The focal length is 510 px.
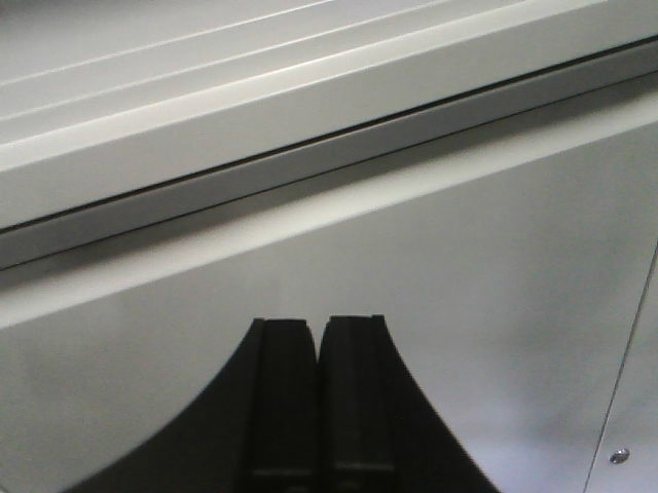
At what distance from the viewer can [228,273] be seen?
0.807 feet

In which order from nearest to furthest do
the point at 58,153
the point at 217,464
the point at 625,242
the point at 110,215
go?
the point at 217,464 → the point at 58,153 → the point at 110,215 → the point at 625,242

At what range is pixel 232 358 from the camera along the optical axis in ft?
0.32

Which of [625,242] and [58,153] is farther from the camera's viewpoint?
[625,242]

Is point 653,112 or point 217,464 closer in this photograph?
point 217,464

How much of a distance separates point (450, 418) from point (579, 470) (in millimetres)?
214

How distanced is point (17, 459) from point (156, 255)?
0.471ft

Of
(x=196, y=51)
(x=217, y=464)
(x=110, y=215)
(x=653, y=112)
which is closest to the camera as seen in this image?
(x=217, y=464)

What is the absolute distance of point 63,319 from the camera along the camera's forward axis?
23.4 cm

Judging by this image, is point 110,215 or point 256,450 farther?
point 110,215

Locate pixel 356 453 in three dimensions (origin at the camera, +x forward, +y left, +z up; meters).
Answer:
(0.073, -0.006, -0.033)

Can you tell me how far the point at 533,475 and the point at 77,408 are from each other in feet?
1.31

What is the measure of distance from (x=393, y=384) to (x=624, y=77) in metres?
0.23

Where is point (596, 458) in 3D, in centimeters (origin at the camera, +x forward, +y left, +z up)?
(48.4, -26.5, -22.3)

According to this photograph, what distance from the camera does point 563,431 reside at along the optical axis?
0.43 meters

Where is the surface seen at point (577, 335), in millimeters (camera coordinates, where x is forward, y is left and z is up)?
(358, -182, -78)

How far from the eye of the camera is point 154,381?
10.57 inches

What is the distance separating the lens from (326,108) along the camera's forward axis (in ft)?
0.68

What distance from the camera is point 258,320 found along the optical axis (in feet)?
0.36

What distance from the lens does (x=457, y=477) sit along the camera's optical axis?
0.228 feet

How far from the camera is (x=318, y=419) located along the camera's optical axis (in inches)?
3.16

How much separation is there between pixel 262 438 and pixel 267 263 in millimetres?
174
